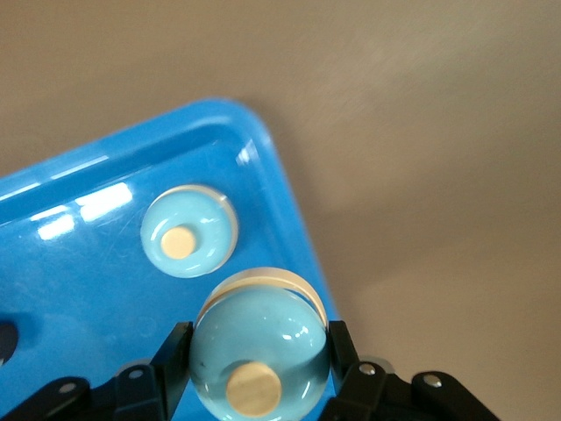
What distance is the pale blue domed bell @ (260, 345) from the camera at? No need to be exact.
~120 mm
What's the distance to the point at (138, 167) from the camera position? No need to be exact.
~234 mm
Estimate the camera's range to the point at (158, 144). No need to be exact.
~208 mm
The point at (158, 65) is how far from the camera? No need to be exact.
~228 mm
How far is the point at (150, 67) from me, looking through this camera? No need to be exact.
~228 mm
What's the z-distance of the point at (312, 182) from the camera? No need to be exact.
~243 mm
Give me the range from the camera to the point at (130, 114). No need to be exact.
~233 mm
